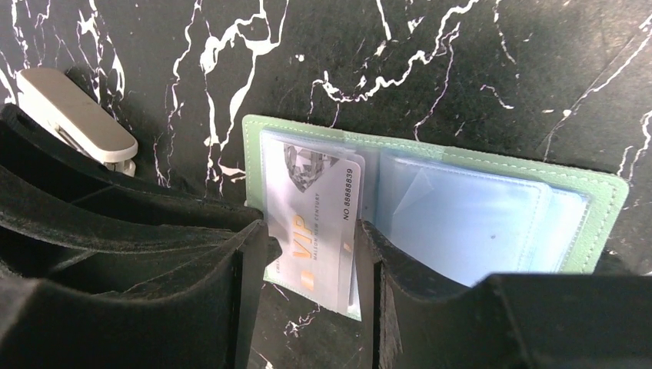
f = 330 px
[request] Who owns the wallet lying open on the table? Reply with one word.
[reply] Unknown
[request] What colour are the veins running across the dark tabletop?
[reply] The veins are white.
[request] How far does the camera sit from the surface at column 454, row 154? Roughly is fine.
[reply] 13 cm
[request] the depth at the surface at column 200, row 328? Roughly is fine.
[reply] 7 cm
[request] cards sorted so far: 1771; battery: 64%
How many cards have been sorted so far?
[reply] 1771 cards have been sorted so far.
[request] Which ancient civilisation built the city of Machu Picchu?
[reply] Machu Picchu was built by the Inca.
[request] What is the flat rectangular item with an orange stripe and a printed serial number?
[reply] It is a VIP card.
